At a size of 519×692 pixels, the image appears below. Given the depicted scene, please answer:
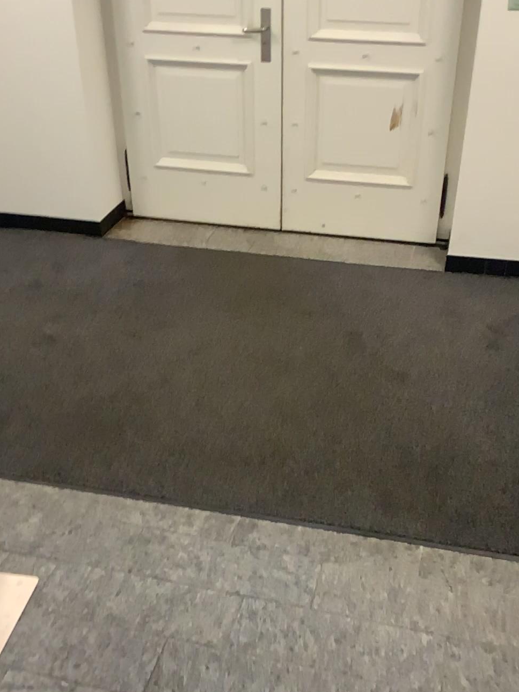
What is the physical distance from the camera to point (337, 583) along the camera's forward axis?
8.52ft

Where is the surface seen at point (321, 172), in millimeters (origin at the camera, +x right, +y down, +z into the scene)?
(330, -917, 4555)

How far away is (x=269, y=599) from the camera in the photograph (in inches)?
100

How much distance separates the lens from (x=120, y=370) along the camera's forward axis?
3630mm

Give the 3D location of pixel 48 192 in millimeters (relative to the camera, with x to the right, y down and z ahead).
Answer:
(-1155, -836, 4719)

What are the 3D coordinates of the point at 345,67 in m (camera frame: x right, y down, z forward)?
(0.43, -1.37, 4.25)

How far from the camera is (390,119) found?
4.33 m

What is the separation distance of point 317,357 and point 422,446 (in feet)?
2.36

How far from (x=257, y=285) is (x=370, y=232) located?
757 millimetres

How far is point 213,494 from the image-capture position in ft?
9.70

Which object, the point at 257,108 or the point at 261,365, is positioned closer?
the point at 261,365

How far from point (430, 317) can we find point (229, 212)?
1.40 meters

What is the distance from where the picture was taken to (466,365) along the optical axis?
11.9ft

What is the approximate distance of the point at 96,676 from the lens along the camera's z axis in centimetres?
232

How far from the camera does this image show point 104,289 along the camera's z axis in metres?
4.27

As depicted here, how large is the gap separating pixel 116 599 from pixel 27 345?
1580 mm

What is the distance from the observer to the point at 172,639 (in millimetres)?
2420

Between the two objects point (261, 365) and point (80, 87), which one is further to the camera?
point (80, 87)

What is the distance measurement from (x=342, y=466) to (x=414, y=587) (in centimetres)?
61

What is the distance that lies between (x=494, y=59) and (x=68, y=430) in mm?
2416
